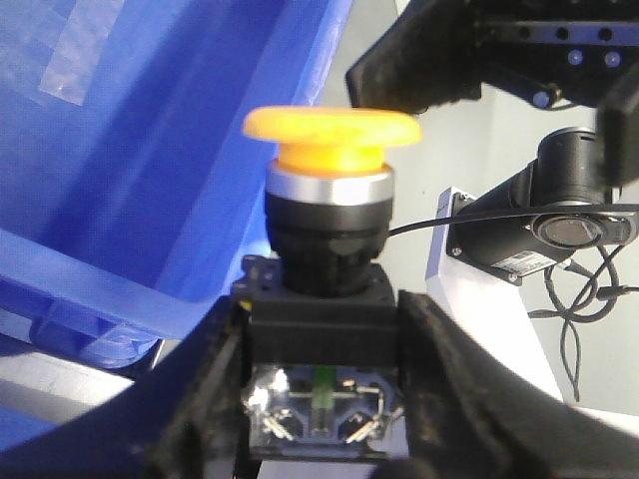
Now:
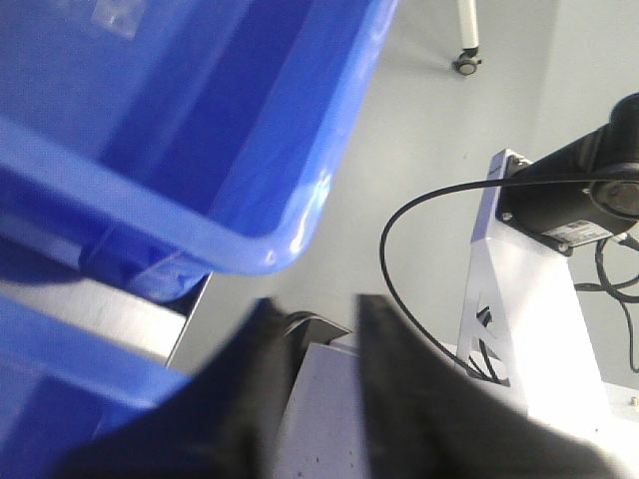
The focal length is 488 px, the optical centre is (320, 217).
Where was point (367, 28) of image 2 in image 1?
[304, 91]
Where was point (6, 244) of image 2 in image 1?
out of view
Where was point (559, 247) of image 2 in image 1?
[509, 278]
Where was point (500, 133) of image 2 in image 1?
[456, 166]
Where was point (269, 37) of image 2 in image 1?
[218, 95]
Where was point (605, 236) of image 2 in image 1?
[550, 264]
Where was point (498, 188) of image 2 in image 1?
[447, 225]
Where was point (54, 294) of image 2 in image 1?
[5, 368]
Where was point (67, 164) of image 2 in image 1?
[5, 246]
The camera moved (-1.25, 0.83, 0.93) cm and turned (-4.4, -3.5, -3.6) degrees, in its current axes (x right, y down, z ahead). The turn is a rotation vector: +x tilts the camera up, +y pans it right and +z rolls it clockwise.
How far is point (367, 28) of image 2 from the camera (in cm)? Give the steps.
In image 1: (304, 91)
Lens distortion: small
Without the rotation = (304, 91) rotated by (4.4, 3.5, 3.6) degrees = (343, 50)
Disparity in x = 343 − 367 = -24 px
Pixels from centre = 343 − 320 = 23 px
Depth = (focal length × move right − pixels from centre × move ahead) / disparity = (488 × (-1.25) − 23 × 0.93) / (-24) = (-610 − 21.39) / (-24) = -631.39 / (-24) = 26.3 cm
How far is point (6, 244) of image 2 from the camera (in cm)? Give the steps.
In image 1: out of view, so can't triangulate
Estimated depth ≈ 28.6 cm
